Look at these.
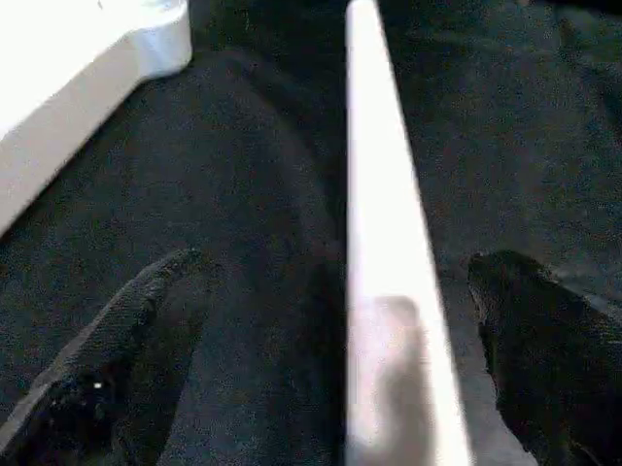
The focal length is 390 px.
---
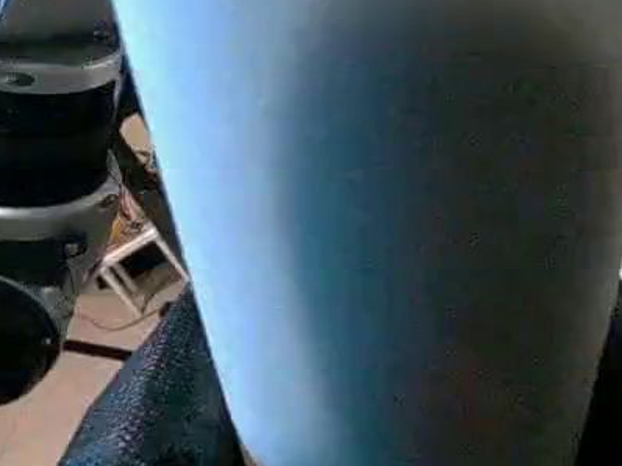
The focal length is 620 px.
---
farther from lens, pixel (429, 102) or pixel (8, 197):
pixel (8, 197)
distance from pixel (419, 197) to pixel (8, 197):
10 inches
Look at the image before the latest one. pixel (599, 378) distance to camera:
2 inches
